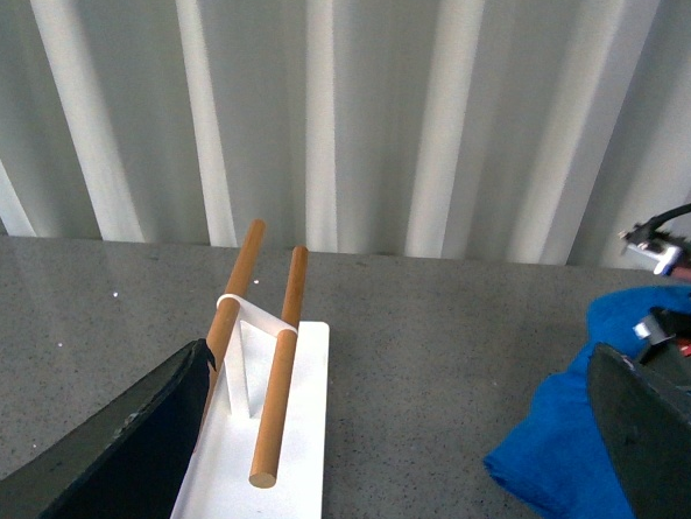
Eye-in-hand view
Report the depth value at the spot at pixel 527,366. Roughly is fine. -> ~49 cm
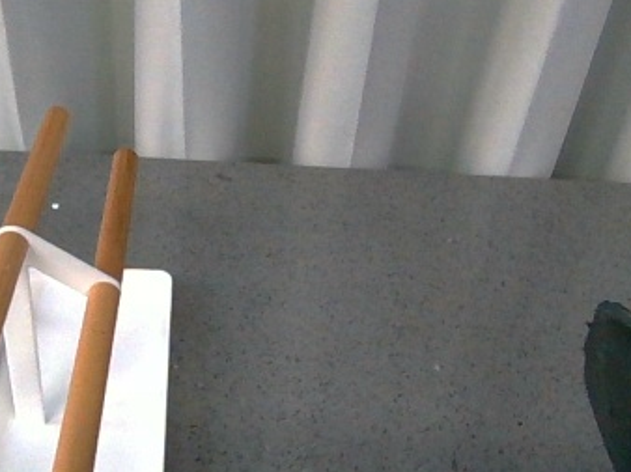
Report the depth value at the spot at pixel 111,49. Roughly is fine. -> ~63 cm
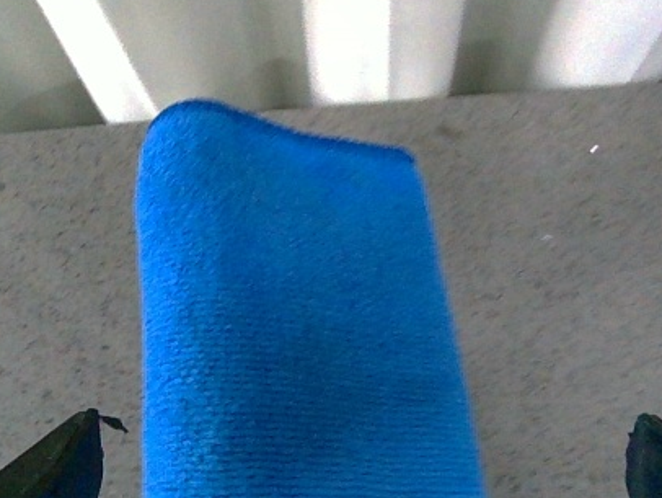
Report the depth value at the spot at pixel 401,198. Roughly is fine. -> ~25 cm
